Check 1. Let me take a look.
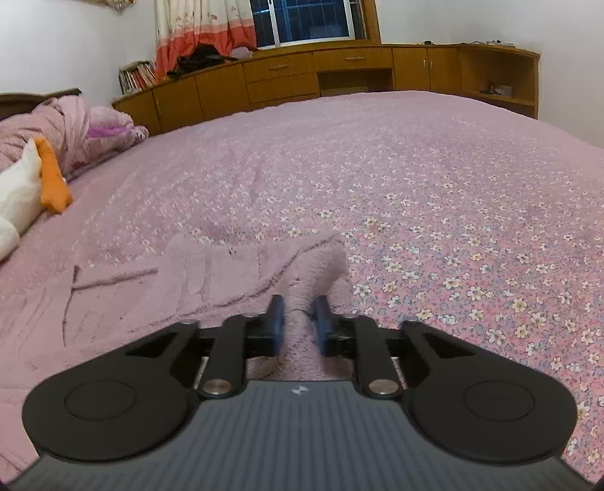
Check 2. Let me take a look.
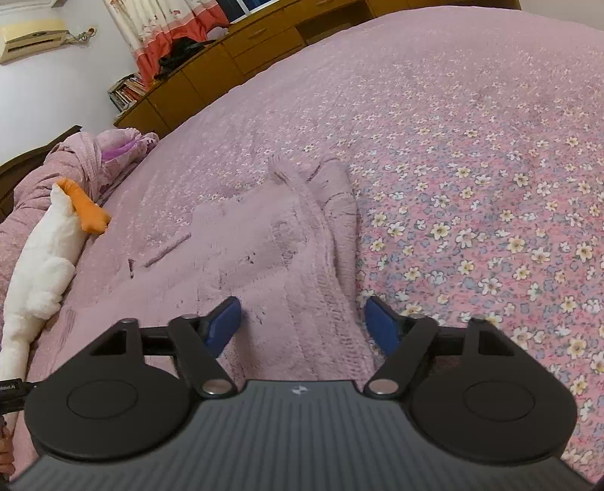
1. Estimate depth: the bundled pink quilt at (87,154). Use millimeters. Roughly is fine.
around 940 mm
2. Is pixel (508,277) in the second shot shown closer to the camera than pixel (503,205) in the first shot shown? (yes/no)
yes
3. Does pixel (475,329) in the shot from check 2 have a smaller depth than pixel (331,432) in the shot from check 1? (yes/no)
no
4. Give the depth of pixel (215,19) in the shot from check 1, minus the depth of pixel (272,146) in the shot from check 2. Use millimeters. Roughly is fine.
1470 mm
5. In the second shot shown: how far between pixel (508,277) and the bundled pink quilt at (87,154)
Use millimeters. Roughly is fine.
around 1396 mm
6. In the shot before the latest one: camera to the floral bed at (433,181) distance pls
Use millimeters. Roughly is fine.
around 299 mm
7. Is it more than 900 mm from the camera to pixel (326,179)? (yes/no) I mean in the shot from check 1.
no
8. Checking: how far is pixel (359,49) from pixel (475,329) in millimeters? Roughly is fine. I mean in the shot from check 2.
around 726 mm
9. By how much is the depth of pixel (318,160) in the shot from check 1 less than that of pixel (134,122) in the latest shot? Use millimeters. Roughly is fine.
1631 mm
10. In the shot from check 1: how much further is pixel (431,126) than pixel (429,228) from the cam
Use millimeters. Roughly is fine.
around 279 mm
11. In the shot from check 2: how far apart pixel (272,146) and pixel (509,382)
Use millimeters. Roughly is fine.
around 385 mm
